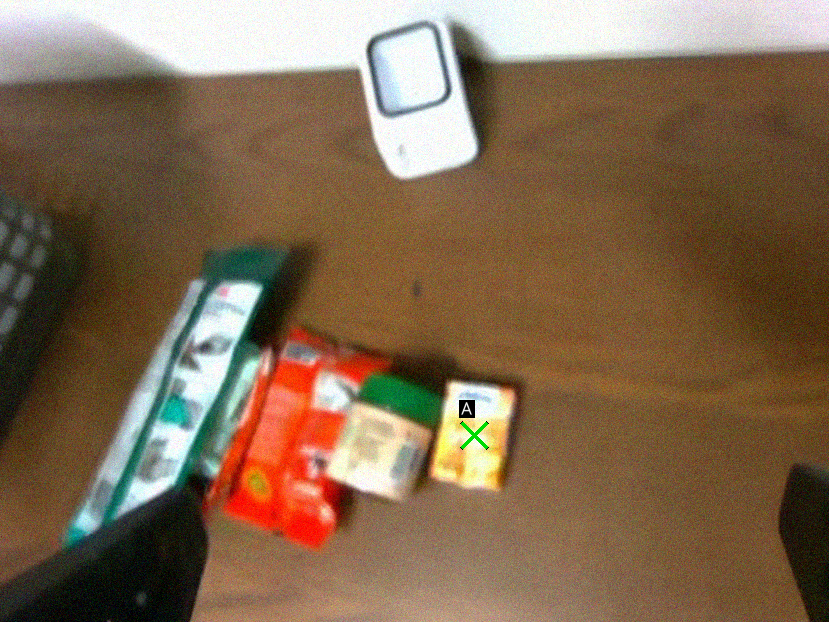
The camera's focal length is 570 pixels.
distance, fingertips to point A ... 34.1 centimeters
